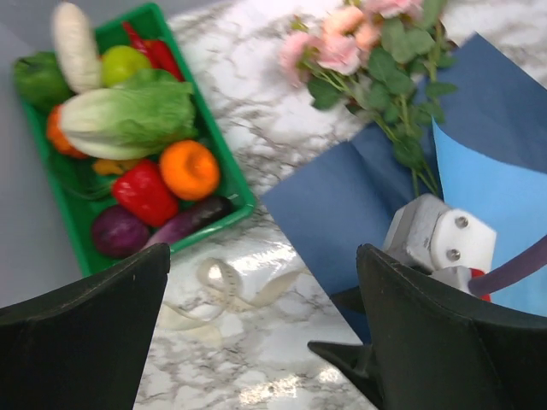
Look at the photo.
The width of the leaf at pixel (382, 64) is 4 cm.
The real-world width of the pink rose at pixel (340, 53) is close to 6 cm.
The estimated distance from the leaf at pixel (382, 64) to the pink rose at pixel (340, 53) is 6 cm.
